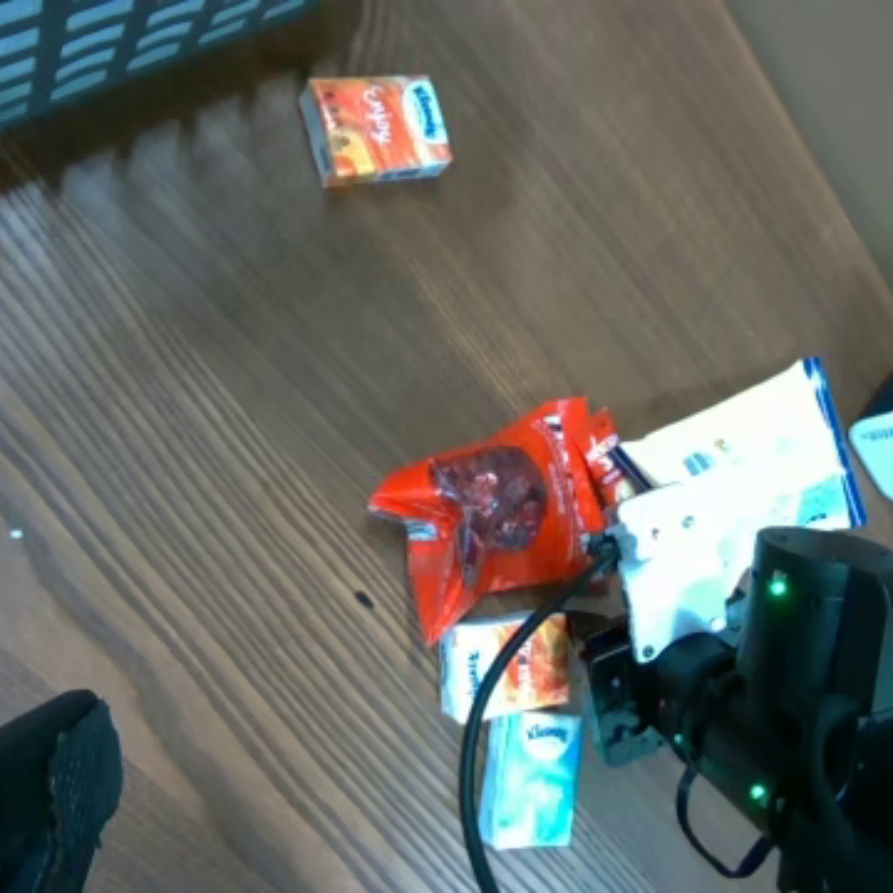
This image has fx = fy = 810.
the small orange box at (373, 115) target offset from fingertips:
left: 8.0cm / up: 4.3cm / forward: 40.0cm
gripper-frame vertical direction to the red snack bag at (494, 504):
down
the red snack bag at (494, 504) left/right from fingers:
left: 1.3cm
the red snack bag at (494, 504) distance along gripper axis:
30.2cm
